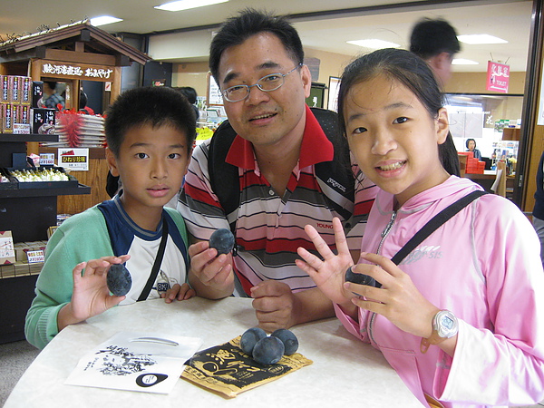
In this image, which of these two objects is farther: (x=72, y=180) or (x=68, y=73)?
(x=68, y=73)

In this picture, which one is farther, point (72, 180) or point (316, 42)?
point (316, 42)

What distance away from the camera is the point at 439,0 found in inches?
244

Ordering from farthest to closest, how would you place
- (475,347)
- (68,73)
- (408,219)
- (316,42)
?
(316,42)
(68,73)
(408,219)
(475,347)

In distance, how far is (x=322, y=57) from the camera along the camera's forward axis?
9.14 m

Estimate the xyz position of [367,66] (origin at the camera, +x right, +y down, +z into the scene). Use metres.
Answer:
(0.24, -0.35, 1.27)

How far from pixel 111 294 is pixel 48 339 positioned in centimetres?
22

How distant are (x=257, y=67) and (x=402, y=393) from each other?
1.08 m

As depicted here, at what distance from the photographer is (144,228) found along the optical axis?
1699 mm

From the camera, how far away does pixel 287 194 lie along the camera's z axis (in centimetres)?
176

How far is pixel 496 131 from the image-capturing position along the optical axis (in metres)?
6.17

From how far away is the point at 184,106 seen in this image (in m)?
1.76

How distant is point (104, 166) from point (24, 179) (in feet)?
3.58

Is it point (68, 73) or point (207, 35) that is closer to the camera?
point (68, 73)

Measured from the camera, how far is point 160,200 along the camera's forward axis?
1.65 meters

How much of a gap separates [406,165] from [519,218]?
0.91ft

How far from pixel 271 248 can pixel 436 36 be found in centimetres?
156

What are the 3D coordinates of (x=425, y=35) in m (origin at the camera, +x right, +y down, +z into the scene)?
(0.81, -0.89, 2.64)

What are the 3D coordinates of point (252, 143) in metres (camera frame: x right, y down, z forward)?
(-0.07, -0.22, 1.80)

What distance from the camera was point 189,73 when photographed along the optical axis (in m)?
11.0

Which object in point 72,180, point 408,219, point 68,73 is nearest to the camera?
point 408,219

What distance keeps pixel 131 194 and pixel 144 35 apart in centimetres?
1051

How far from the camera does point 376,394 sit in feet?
3.29
